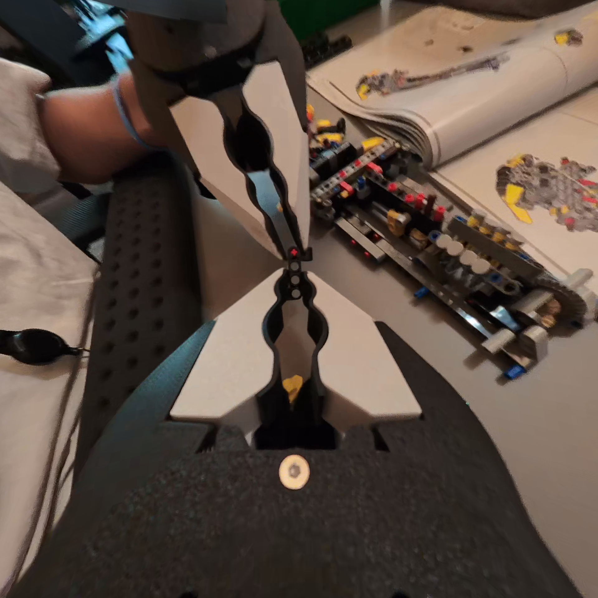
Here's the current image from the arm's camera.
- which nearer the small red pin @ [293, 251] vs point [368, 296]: the small red pin @ [293, 251]
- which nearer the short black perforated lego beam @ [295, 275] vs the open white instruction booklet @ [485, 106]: the short black perforated lego beam
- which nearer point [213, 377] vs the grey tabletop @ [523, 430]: point [213, 377]
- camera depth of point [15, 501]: 17.6 cm
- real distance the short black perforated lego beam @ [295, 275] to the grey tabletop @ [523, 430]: 14.3 cm
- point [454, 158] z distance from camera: 21.3 cm
